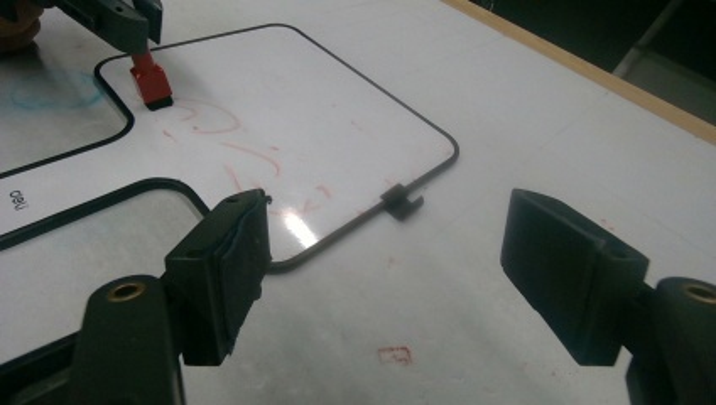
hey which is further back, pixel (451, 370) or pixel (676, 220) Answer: pixel (676, 220)
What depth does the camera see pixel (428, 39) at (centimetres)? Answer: 35.7
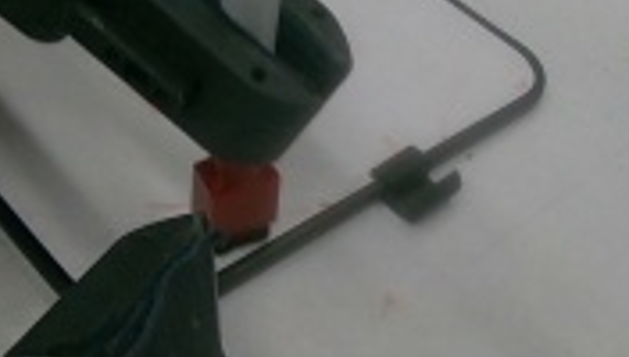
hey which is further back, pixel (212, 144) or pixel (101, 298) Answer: pixel (212, 144)
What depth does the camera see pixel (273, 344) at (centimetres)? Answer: 17.1
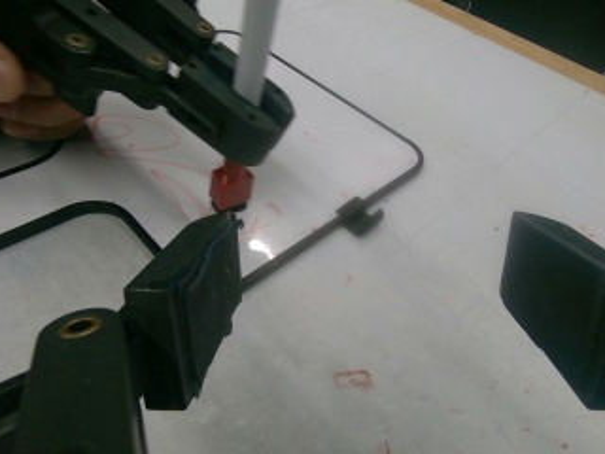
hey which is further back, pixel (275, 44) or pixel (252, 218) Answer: pixel (275, 44)
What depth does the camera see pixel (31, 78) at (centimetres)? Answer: 17.4
